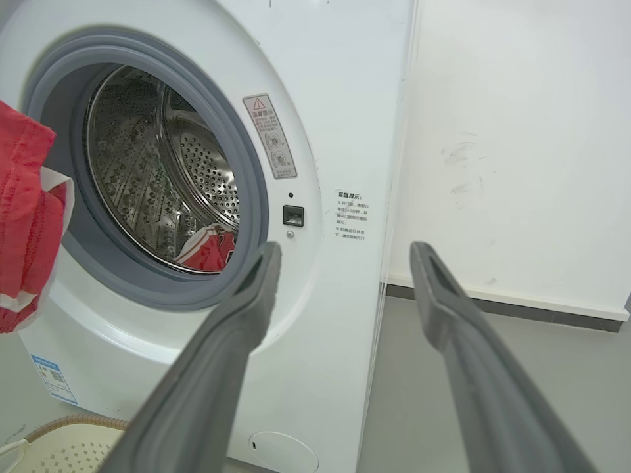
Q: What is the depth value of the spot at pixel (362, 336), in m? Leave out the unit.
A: 0.363
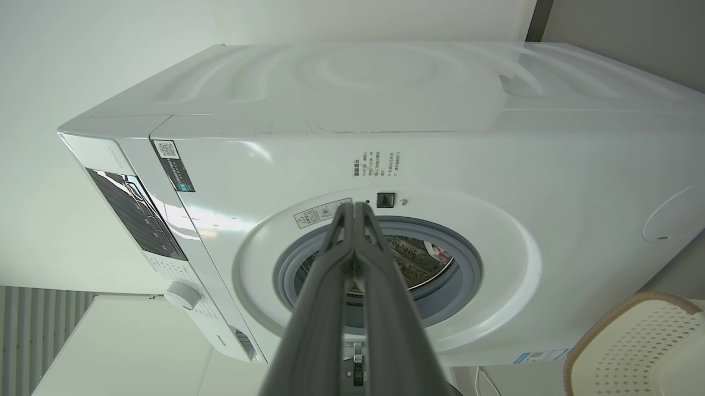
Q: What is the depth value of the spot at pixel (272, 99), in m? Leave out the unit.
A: 0.337
